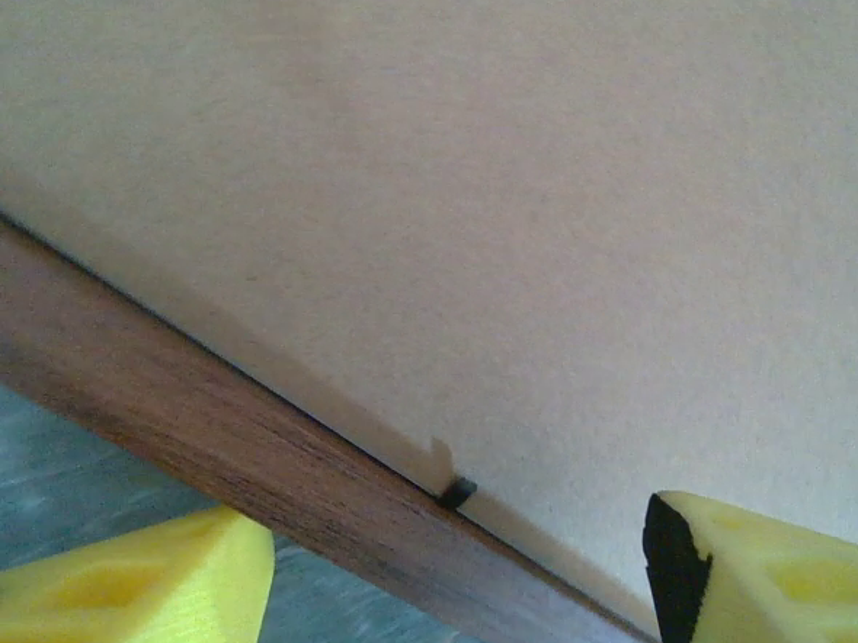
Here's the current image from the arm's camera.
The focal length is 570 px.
Input: Work out how far the gripper fingertips are from the wooden strip at x=82, y=349.
Output: approx. 63 mm
